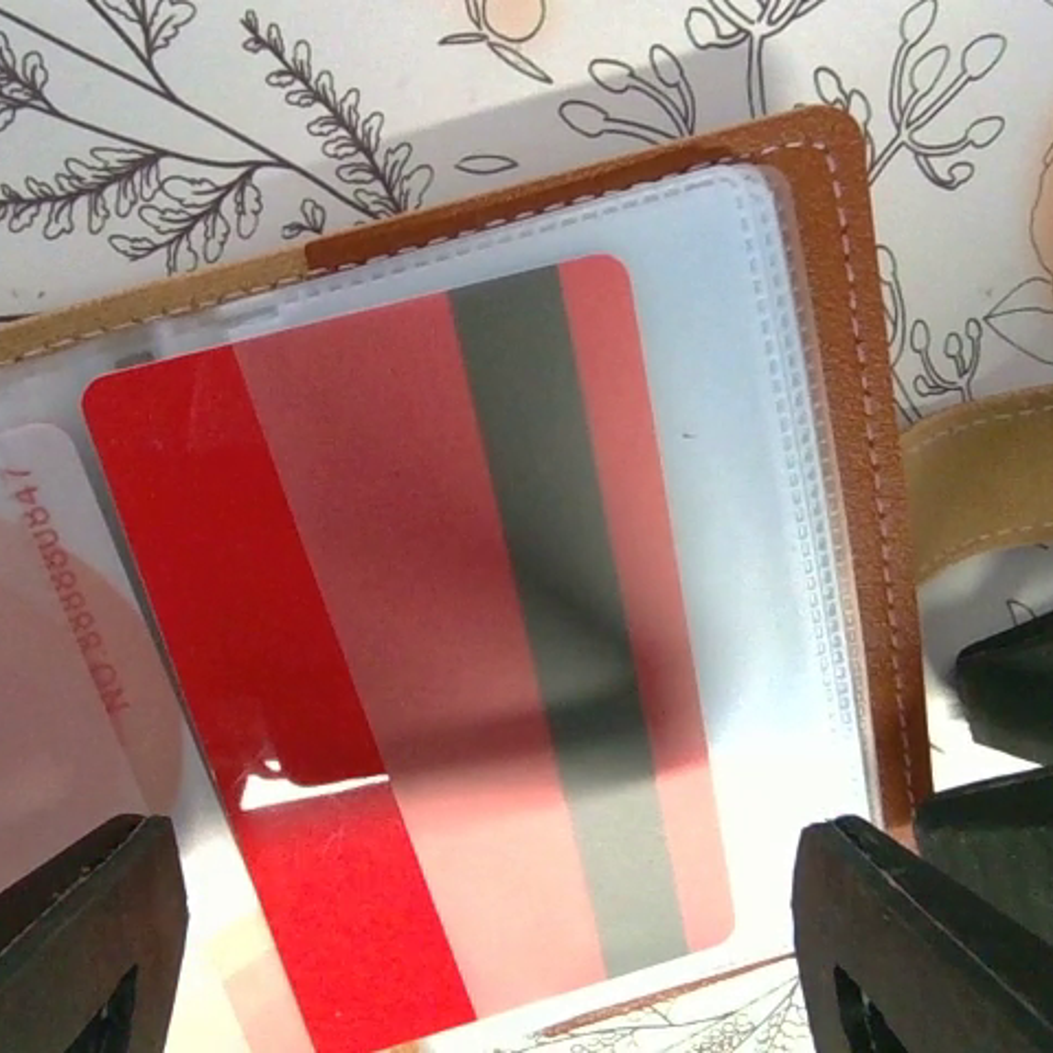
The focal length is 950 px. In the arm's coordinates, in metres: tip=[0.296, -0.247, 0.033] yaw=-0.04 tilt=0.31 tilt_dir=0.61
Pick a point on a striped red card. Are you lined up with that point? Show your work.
Striped red card: pixel (385, 477)
Going straight down, the gripper lands at: (469, 809)
Error right in the picture ≈ -0.009 m
Error up in the picture ≈ 0.039 m
Picture right, in the arm's axes = (cos(yaw), sin(yaw)) = (cos(-0.04), sin(-0.04)) = (0.999, -0.040)
Picture up, in the arm's axes = (-sin(yaw), cos(yaw)) = (0.040, 0.999)
Move = error right × picture right + error up × picture up = -0.009 × (0.999, -0.040) + 0.039 × (0.040, 0.999) = (-0.007, 0.039) m
Target = tip + move = (0.296, -0.247) + (-0.007, 0.039) = (0.289, -0.208) m
Length of the move = √((-0.007)² + 0.039²) = 0.040 m
Lined up (within 0.02 m)? 0.040 ≥ 0.02, so no
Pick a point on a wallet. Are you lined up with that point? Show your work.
Wallet: pixel (378, 553)
Going straight down, the gripper lands at: (469, 809)
Error right in the picture ≈ -0.009 m
Error up in the picture ≈ 0.032 m
Picture right, in the arm's axes = (cos(yaw), sin(yaw)) = (cos(-0.04), sin(-0.04)) = (0.999, -0.040)
Picture up, in the arm's axes = (-sin(yaw), cos(yaw)) = (0.040, 0.999)
Move = error right × picture right + error up × picture up = -0.009 × (0.999, -0.040) + 0.032 × (0.040, 0.999) = (-0.008, 0.032) m
Target = tip + move = (0.296, -0.247) + (-0.008, 0.032) = (0.288, -0.215) m
Length of the move = √((-0.008)² + 0.032²) = 0.033 m
Lined up (within 0.02 m)? 0.033 ≥ 0.02, so no
